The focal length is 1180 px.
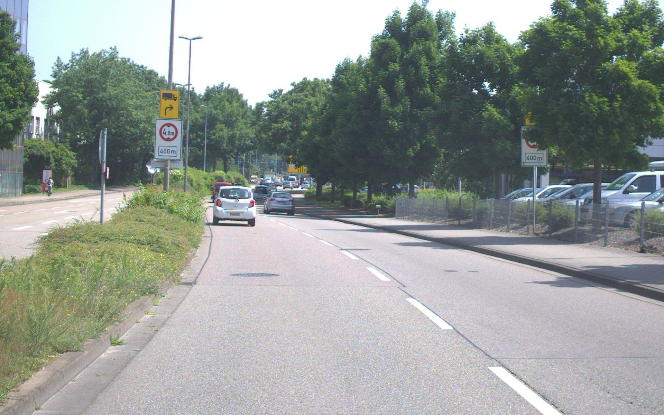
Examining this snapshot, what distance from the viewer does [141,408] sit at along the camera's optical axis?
8.17 metres

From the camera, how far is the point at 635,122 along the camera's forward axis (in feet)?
104

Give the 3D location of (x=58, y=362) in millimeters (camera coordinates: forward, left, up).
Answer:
(9589, 2193, -1280)

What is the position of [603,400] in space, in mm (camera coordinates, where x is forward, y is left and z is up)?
(8759, -2022, -1451)

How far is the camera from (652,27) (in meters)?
33.5

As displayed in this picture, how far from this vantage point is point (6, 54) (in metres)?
72.8

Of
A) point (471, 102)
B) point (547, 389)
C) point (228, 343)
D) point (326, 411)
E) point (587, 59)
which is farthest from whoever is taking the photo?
point (471, 102)

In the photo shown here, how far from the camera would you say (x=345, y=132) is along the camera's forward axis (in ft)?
218

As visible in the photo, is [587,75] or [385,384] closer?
[385,384]

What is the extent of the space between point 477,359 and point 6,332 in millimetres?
4173

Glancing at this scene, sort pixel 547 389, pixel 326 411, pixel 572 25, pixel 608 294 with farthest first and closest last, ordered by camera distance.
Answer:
1. pixel 572 25
2. pixel 608 294
3. pixel 547 389
4. pixel 326 411

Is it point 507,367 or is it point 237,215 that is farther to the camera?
point 237,215

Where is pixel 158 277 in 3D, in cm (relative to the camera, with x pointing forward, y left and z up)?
(1514, 219, -94)

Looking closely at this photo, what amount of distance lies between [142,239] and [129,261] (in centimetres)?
386

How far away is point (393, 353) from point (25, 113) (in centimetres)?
6623

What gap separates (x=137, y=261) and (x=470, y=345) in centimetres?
537

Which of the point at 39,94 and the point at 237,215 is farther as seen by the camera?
the point at 39,94

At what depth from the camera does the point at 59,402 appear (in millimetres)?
8396

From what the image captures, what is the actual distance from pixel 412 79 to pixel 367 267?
1642 inches

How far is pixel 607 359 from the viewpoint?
10.8 metres

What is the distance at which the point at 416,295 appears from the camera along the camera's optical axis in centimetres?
1688

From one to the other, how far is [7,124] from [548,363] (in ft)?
219

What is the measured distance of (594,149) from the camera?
1280 inches
